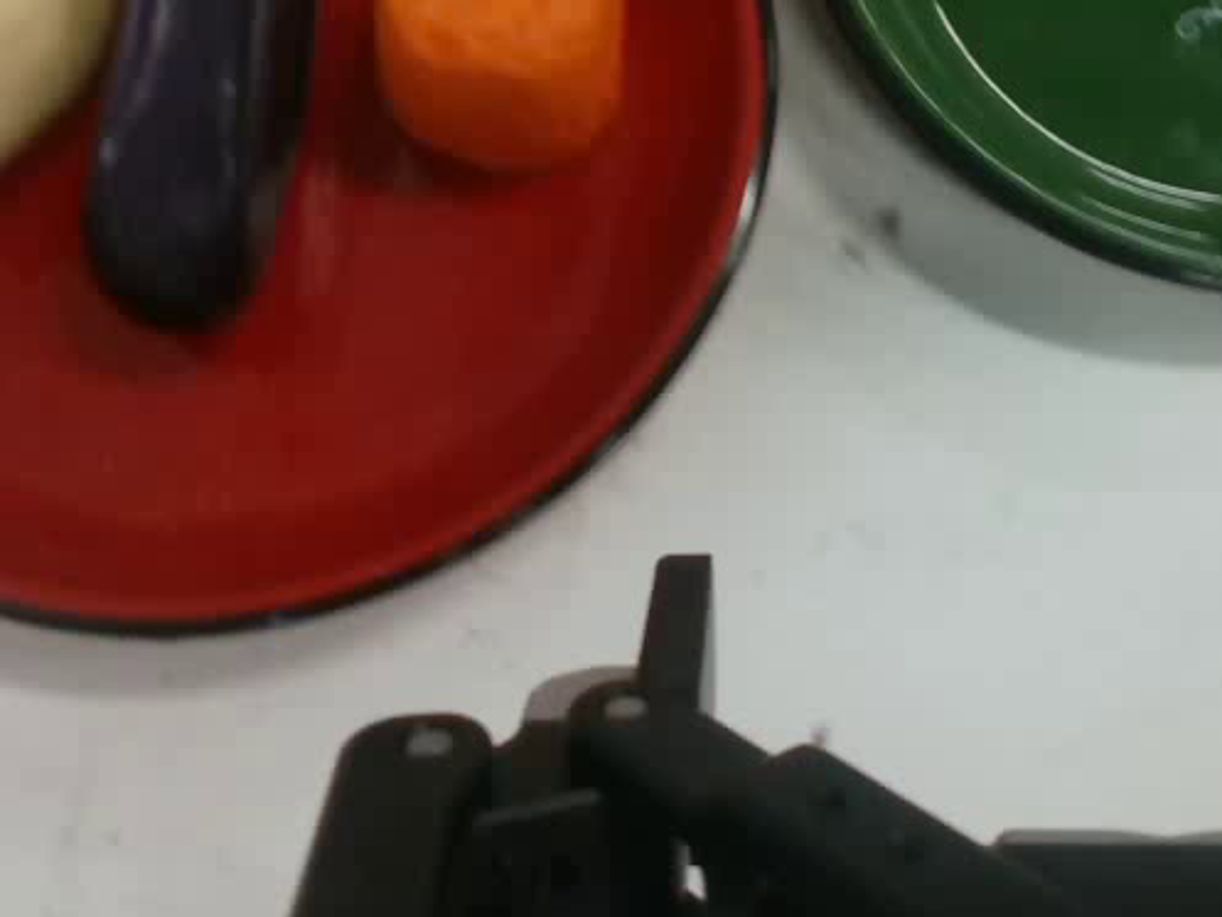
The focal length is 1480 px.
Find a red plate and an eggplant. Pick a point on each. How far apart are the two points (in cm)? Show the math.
Red plate: pixel (451, 335), depth ≈ 34.1 cm
Eggplant: pixel (210, 82), depth ≈ 31.2 cm
Offset across the image ≈ 6.8 cm
Depth offset = 34.1 - 31.2 = 2.9 cm
Straight-line distance = √(offset across the image² + depth offset²) = √(6.8² + 2.9²) = 7.4 cm
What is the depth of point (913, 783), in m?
0.322
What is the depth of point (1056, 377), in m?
0.345
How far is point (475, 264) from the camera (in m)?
0.346
